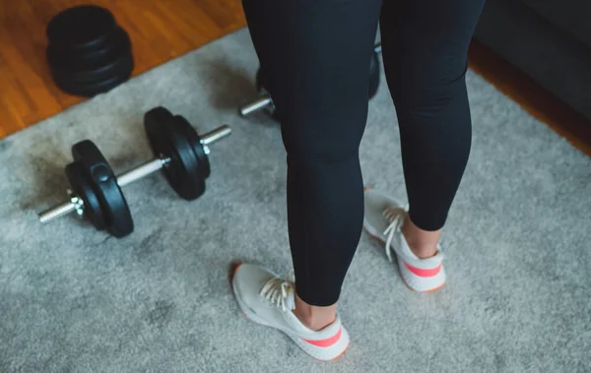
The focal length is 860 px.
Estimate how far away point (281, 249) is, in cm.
155.3
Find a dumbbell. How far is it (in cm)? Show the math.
Pixel: (107, 187)
Opposite edges: (38, 217), (229, 128)
Size in the image = √((229 - 38)² + (217 - 128)²) = 211 px
Physical size ≈ 37.4 cm
Depth = focal length × physical size / size in the image = 860 × 37.4 / 211 = 152.4 cm
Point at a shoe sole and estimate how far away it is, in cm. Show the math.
Pixel: (269, 326)
Opposite edges: (232, 291), (333, 360)
Size in the image = √((333 - 232)² + (360 - 291)²) = 122 px
Physical size ≈ 20.6 cm
Depth = focal length × physical size / size in the image = 860 × 20.6 / 122 = 145.2 cm
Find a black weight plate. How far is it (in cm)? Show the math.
Pixel: (104, 188)
Opposite edges: (82, 141), (127, 234)
Size in the image = √((127 - 82)² + (234 - 141)²) = 103 px
Physical size ≈ 17.9 cm
Depth = focal length × physical size / size in the image = 860 × 17.9 / 103 = 149.5 cm
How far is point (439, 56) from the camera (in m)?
1.11
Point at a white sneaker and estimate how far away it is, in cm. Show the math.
Pixel: (279, 313)
Opposite edges: (233, 274), (341, 354)
Size in the image = √((341 - 233)² + (354 - 274)²) = 134 px
Physical size ≈ 22.0 cm
Depth = focal length × physical size / size in the image = 860 × 22.0 / 134 = 141.2 cm
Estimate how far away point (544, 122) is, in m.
1.75
